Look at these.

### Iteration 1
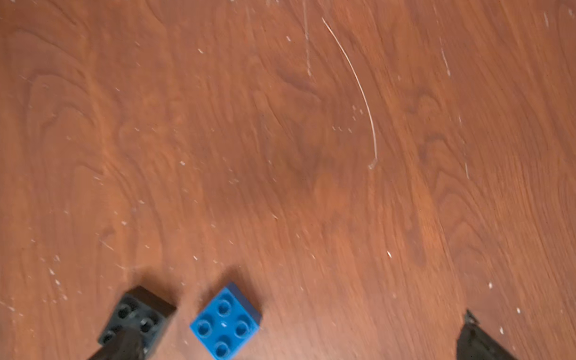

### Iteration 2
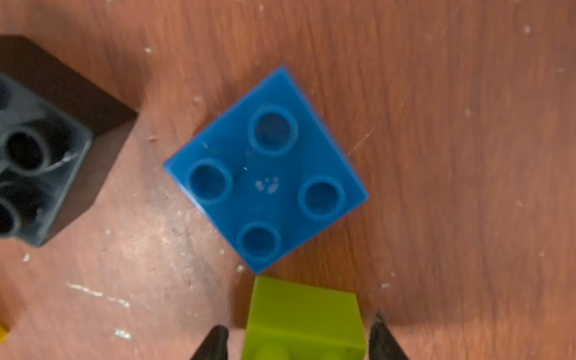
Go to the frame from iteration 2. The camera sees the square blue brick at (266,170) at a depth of 7 cm.
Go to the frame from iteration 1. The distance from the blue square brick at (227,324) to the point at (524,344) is 20 cm.
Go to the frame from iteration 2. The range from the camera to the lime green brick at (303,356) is 8 cm.
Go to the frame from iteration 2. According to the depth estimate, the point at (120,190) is 9 cm from the camera.
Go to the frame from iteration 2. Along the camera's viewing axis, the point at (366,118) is 8 cm out.
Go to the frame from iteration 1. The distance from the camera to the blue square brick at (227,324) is 20 cm.
